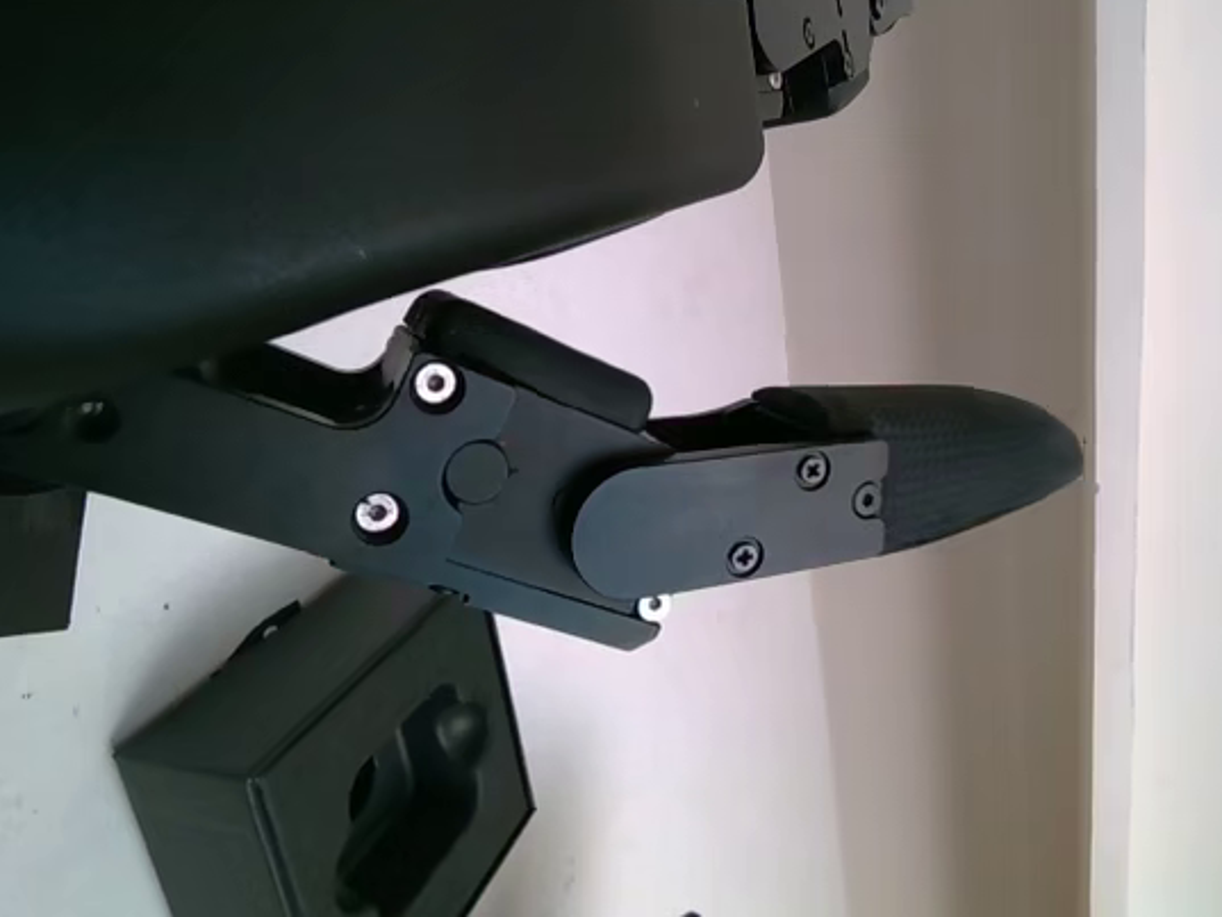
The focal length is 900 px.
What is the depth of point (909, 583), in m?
0.578
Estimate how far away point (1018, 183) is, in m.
0.487
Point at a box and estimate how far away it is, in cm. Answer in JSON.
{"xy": [342, 774], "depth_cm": 16.9}
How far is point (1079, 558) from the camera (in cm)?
54.5
